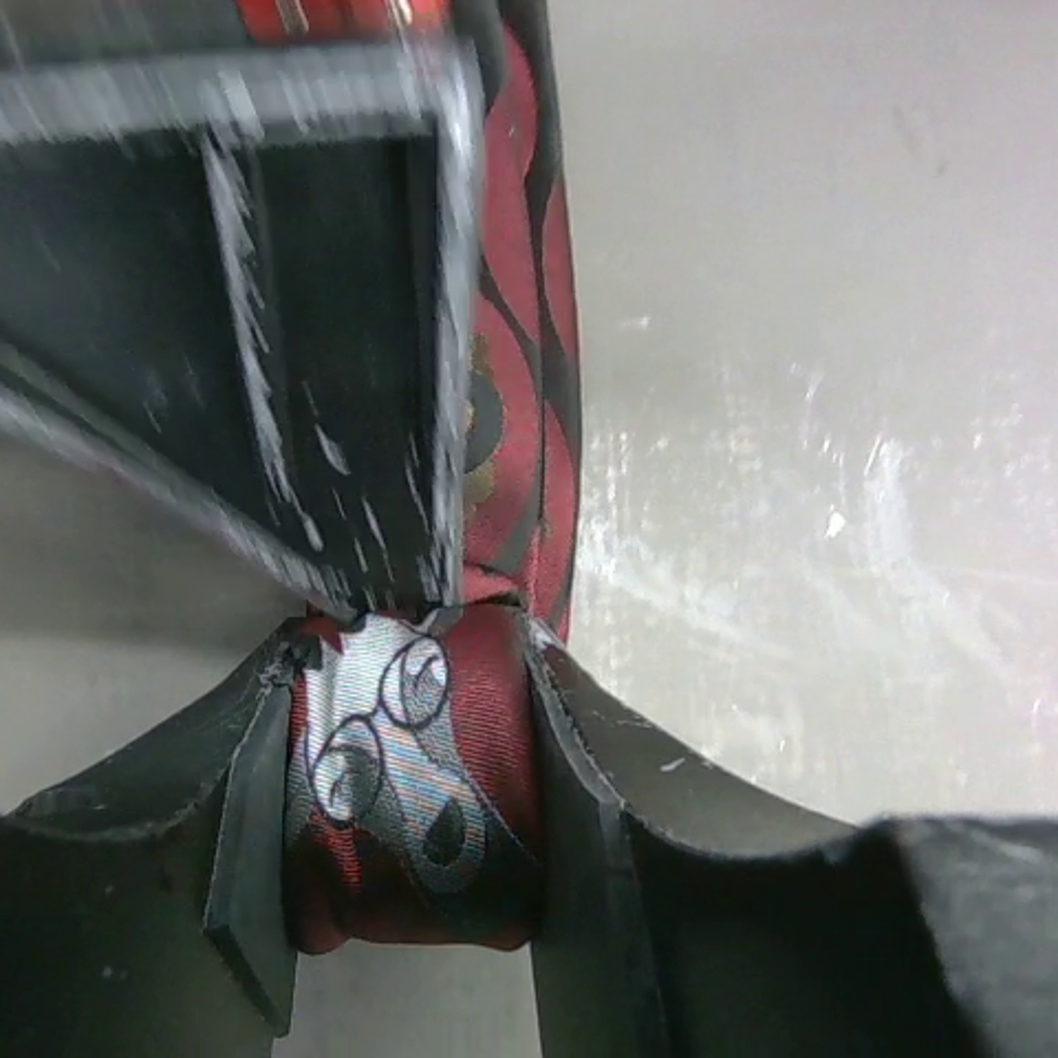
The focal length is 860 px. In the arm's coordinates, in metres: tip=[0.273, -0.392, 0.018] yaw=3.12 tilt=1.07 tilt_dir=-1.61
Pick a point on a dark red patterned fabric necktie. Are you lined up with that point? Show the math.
Dark red patterned fabric necktie: pixel (419, 816)
Where the gripper would land, going straight down: (413, 641)
Gap right in the picture ~ 0.000 m
Gap up in the picture ~ -0.025 m
Picture right, in the arm's axes = (cos(yaw), sin(yaw)) = (cos(3.12), sin(3.12)) = (-1.000, 0.022)
Picture up, in the arm's axes = (-sin(yaw), cos(yaw)) = (-0.022, -1.000)
Move = gap right * picture right + gap up * picture up = 0.000 * (-1.000, 0.022) + (-0.025) * (-0.022, -1.000) = (0.001, 0.025) m
New position = tip + move = (0.273, -0.392) + (0.001, 0.025) = (0.274, -0.367) m
Distance to move = sqrt(0.001**2 + 0.025**2) = 0.025 m
Lined up (within 0.02 m)? 0.025 >= 0.02, so no
